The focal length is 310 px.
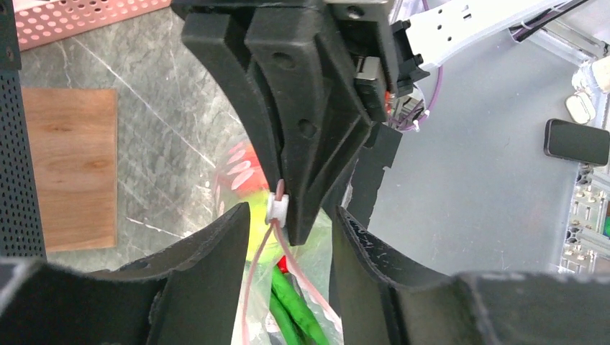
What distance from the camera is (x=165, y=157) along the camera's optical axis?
17.87 inches

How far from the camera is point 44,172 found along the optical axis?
1.341 ft

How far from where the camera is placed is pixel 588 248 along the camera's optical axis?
57.9 centimetres

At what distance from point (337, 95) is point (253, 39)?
5.4 centimetres

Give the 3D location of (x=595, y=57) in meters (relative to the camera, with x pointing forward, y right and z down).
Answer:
(0.658, 0.623, -0.250)

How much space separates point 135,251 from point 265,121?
39.3 centimetres

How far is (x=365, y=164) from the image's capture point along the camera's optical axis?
20.20 inches

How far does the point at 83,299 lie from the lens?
0.135 ft

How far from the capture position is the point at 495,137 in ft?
1.900

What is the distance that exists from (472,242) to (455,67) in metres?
0.324

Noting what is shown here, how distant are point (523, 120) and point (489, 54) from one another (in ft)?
0.471

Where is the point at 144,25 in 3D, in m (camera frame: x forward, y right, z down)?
(0.471, -0.244, -0.228)

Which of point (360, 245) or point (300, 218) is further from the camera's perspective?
point (300, 218)

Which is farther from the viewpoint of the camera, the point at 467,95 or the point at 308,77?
the point at 467,95

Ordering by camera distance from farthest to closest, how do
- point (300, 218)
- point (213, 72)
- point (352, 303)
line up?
point (300, 218)
point (213, 72)
point (352, 303)

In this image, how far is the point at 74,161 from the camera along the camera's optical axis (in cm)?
41.8

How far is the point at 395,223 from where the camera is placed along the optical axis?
1.687ft
